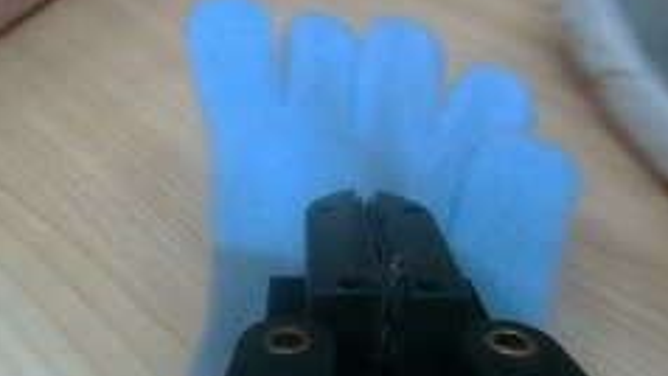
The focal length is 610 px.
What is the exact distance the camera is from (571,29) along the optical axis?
17.0 cm

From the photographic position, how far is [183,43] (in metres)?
0.205

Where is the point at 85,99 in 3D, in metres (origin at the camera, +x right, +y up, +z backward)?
(-0.080, 0.028, -0.194)

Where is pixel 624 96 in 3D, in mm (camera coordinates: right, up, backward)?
(73, 23, -160)

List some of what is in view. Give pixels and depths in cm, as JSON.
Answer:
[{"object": "light blue glove", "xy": [369, 147], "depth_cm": 11.0}]

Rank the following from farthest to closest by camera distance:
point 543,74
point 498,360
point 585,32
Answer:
point 543,74
point 585,32
point 498,360

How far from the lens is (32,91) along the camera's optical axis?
197 millimetres

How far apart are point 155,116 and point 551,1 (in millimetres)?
133

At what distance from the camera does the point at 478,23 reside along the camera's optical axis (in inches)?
7.97

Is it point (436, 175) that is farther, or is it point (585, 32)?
point (585, 32)

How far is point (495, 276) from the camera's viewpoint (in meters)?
0.102

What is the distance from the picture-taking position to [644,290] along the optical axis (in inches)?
5.82

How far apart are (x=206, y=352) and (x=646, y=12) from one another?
13.8cm

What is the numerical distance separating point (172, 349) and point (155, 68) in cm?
9.8

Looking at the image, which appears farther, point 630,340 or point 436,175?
point 630,340

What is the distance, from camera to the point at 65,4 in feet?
0.725

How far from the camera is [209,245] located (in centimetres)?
16.1

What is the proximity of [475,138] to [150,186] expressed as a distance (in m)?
0.099
